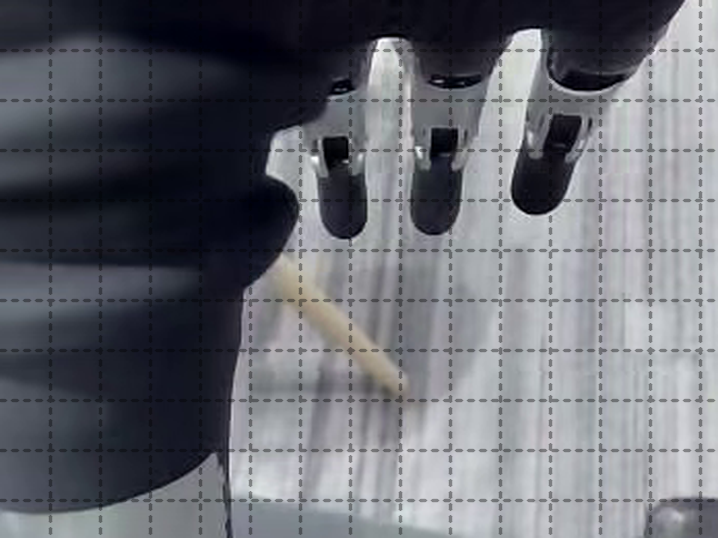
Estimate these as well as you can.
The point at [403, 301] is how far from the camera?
about 66.2 cm
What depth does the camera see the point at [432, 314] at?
about 64.3 cm
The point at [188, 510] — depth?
about 5.4 cm
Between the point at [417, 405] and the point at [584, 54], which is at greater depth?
the point at [417, 405]
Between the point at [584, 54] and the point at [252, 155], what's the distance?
about 6.7 cm
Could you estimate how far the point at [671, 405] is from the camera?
about 52.7 cm
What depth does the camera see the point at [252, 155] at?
about 5.2 cm
